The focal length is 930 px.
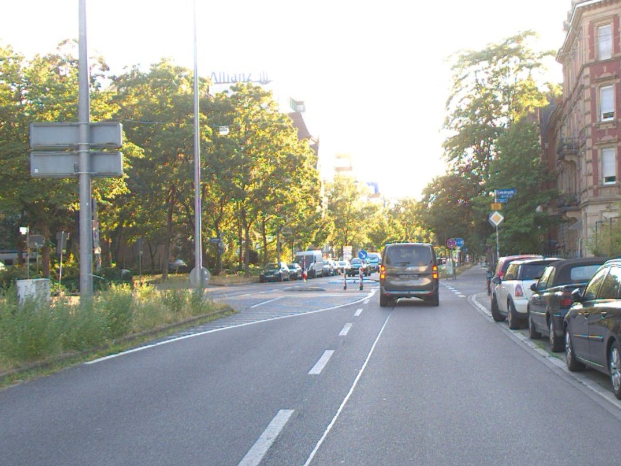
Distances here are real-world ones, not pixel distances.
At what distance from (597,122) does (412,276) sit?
30698 millimetres

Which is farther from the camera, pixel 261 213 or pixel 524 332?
pixel 261 213

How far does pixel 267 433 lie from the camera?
8.49m

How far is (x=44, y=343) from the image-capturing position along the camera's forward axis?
12926 mm

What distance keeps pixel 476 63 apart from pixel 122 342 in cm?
6081

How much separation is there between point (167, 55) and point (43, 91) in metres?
19.7

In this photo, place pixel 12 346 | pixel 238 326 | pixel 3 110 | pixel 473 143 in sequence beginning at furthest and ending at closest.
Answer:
pixel 473 143, pixel 3 110, pixel 238 326, pixel 12 346

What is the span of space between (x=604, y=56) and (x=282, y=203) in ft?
91.1

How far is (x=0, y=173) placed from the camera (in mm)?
46640

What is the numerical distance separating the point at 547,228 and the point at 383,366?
55.0 metres

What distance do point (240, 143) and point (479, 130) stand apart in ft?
61.4

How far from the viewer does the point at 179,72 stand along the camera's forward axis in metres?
68.2

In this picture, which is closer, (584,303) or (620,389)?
(620,389)

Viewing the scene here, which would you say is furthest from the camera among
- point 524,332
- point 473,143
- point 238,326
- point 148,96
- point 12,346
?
point 473,143

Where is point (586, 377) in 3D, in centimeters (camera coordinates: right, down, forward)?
(360, 180, 1190)

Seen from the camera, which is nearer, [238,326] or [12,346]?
[12,346]

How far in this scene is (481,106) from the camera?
73654 millimetres

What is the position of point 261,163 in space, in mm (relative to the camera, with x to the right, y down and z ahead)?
(-3647, -5012, 71575)

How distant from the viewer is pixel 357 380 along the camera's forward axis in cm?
1195

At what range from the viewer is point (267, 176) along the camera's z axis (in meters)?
77.3

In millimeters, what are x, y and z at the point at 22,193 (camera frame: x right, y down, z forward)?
(-13593, -1778, 46189)

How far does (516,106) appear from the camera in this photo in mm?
73351

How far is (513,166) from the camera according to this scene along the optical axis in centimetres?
6656
